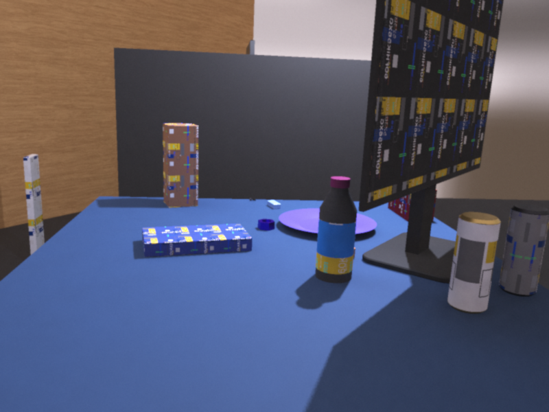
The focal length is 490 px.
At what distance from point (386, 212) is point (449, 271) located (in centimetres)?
43.2

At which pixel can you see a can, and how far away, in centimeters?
[523,249], 72.2 centimeters

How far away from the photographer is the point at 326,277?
0.76 metres

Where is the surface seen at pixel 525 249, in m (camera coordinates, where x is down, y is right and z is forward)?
(0.064, 0.371, 0.722)

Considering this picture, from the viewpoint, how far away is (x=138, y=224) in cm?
103.4

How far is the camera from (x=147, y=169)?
5.048 ft

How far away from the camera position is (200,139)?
5.027 ft

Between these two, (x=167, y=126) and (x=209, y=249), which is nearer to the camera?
(x=209, y=249)

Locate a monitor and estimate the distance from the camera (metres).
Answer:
(425, 117), 0.766 metres

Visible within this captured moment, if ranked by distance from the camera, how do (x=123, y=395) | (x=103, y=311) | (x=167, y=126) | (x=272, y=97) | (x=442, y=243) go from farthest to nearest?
(x=272, y=97), (x=167, y=126), (x=442, y=243), (x=103, y=311), (x=123, y=395)

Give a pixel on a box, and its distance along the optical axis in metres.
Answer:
[195, 239], 0.864 metres

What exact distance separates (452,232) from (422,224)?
0.786 feet

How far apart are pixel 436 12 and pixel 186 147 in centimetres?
64.4

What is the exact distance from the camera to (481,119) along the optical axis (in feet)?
3.39

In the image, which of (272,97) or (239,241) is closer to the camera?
(239,241)

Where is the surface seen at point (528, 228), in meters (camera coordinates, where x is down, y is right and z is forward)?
(0.033, 0.372, 0.714)

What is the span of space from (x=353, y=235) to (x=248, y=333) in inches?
9.84

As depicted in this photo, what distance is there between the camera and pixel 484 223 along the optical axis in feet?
2.10

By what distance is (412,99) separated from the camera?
2.326 ft

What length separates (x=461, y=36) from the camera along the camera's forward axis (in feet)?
2.74
